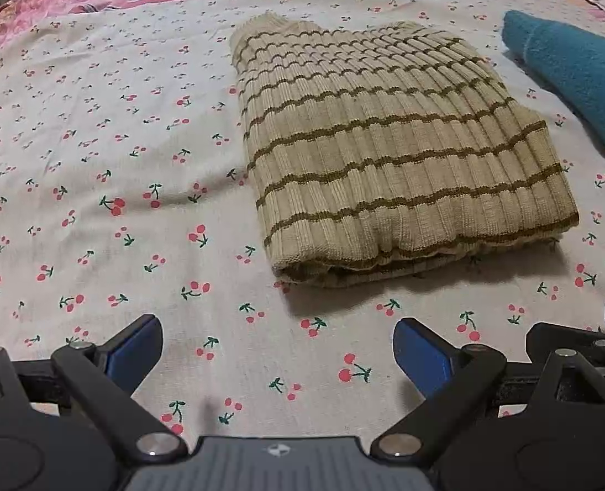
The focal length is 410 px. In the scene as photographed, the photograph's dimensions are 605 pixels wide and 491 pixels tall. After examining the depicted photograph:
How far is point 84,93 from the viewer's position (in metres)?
0.375

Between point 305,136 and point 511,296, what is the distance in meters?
0.147

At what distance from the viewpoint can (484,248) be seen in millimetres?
213

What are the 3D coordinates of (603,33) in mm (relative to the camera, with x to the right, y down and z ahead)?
(530, -356, 502)

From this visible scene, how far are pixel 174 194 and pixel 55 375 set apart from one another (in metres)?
0.198

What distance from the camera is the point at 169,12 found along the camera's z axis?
528mm

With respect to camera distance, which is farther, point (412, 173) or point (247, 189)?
point (247, 189)

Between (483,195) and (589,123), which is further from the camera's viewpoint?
(589,123)

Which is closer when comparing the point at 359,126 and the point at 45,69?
the point at 359,126

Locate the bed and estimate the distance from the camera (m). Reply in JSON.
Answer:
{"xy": [54, 120], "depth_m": 0.340}

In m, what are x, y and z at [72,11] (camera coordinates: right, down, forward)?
(-0.412, -0.421, 0.571)

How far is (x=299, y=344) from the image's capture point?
7.98 inches

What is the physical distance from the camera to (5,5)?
84.4 cm

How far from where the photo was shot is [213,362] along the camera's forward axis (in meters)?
0.198

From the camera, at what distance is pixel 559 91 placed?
1.052 ft

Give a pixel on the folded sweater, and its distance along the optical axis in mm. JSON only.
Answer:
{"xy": [391, 153], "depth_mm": 213}

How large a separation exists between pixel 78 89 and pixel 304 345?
374 mm

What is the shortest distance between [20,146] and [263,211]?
0.274m

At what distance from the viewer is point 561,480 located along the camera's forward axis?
4.7 centimetres
